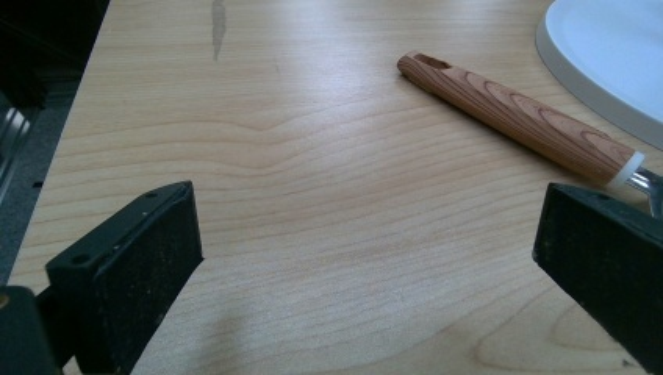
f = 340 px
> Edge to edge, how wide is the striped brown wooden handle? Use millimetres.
19
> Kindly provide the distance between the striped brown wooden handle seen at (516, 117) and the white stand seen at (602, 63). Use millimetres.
97
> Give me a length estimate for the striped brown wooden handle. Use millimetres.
119
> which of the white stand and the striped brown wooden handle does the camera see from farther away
white stand
